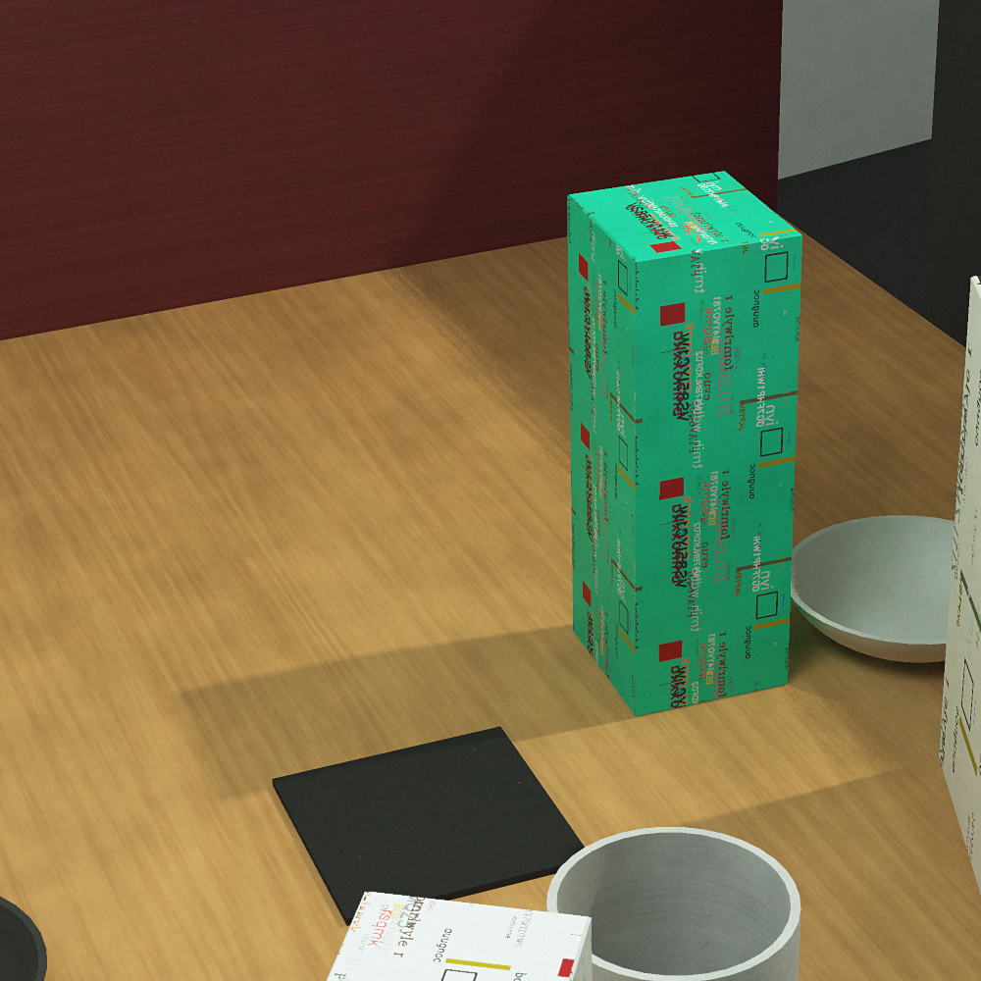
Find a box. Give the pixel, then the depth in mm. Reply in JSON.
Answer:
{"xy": [683, 437], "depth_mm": 992}

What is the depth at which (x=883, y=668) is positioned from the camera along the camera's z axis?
107.4 cm

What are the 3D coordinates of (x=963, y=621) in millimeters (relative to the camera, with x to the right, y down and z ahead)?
(177, 49, 951)

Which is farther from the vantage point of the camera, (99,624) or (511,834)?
(99,624)

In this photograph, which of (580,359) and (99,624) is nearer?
(580,359)

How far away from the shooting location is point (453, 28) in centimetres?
141.9

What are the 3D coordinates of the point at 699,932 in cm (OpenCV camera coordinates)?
(6.8, 14.3, 82.2)

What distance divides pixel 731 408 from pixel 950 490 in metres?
0.255

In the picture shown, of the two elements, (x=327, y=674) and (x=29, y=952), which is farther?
(x=327, y=674)

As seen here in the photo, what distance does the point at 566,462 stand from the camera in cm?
124.9

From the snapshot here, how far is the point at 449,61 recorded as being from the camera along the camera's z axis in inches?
56.17

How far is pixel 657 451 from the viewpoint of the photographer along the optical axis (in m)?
0.991

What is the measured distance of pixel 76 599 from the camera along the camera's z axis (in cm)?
114.3

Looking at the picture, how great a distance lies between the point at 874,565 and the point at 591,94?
443mm

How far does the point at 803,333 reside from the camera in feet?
4.514

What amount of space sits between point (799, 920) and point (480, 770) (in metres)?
0.263

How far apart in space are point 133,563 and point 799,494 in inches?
12.45

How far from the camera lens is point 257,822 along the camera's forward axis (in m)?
0.988

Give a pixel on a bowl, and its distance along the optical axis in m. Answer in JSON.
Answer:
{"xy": [878, 585], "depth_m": 1.126}
